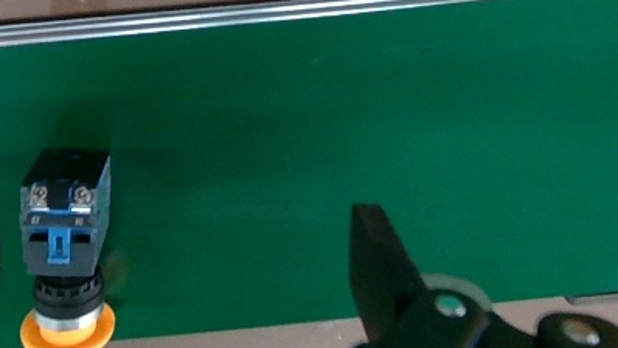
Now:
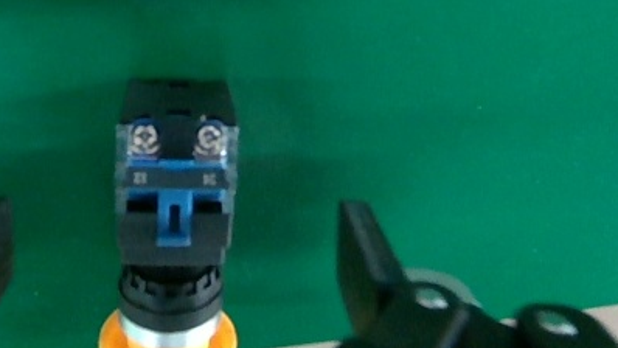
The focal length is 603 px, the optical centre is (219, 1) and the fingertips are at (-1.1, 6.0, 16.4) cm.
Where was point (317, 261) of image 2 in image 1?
[310, 265]
